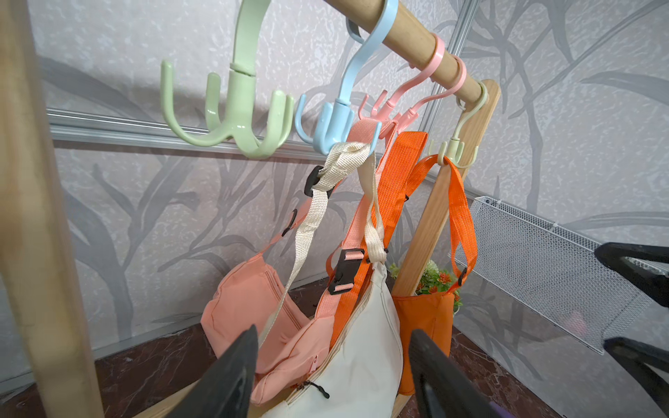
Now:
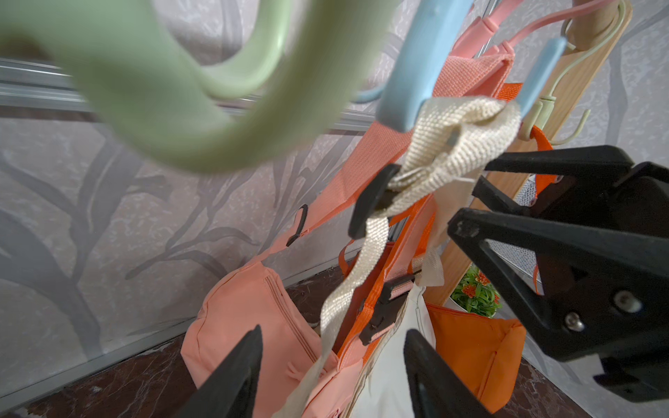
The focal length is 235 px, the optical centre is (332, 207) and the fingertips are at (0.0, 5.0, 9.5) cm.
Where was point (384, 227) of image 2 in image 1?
[324, 196]
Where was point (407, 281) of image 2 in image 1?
[359, 251]
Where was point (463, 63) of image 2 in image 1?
[368, 124]
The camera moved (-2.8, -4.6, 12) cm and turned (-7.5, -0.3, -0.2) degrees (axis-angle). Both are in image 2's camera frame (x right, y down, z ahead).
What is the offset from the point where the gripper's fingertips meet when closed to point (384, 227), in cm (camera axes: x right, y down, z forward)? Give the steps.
Same point in image 1: (324, 196)
Lens distortion: small
Without the rotation = (324, 196) rotated by (7.5, 0.3, 0.2) degrees = (325, 165)
Disparity in y = 165 − 227 = -62 px
Pixels from centre = 165 − 207 = -42 px
Depth = (focal length × move down − pixels from centre × move ahead) / disparity = (235 × (-4.6) − (-42) × 12) / (-62) = (-1081 − (-504)) / (-62) = -577 / (-62) = 9.3 cm
Right of the camera = (x − centre x) × depth / focal length = (384 − 332) × 9.3 / 235 = 2.1 cm
Down from the camera = (y − centre y) × depth / focal length = (227 − 207) × 9.3 / 235 = 0.8 cm
Offset = (right, down, depth) − fingertips = (2.1, 0.8, 9.3) − (0.0, 5.0, 9.5) = (2.1, -4.2, -0.2) cm
Between the fingers? no
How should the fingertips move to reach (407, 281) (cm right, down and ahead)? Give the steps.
Same point in image 1: (359, 251)
Lens distortion: small
Without the rotation = (359, 251) rotated by (7.5, 0.3, 0.2) degrees = (360, 220)
Disparity in y = 220 − 281 = -61 px
Pixels from centre = 220 − 207 = 13 px
Depth = (focal length × move down − pixels from centre × move ahead) / disparity = (235 × (-4.6) − 13 × 12) / (-61) = (-1081 − 156) / (-61) = -1237 / (-61) = 20.3 cm
Right of the camera ≈ 6.5 cm
Down from the camera ≈ 6.0 cm
Offset = (right, down, depth) − fingertips = (6.5, 6.0, 20.3) − (0.0, 5.0, 9.5) = (6.5, 1.0, 10.8) cm
Between the fingers? no
